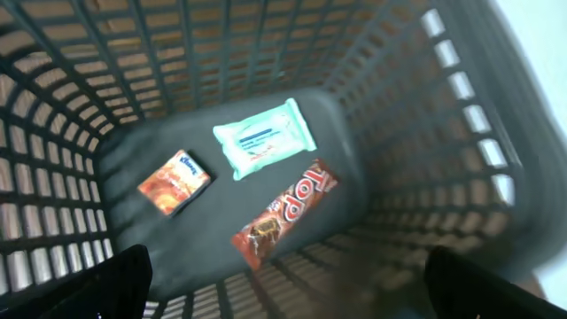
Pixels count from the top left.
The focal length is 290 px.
1. Please work out how wide the tissue pack is.
70 mm.
2. Kindly provide the distance between the tissue pack seen at (174, 181) and the chocolate bar seen at (285, 213).
151 mm.
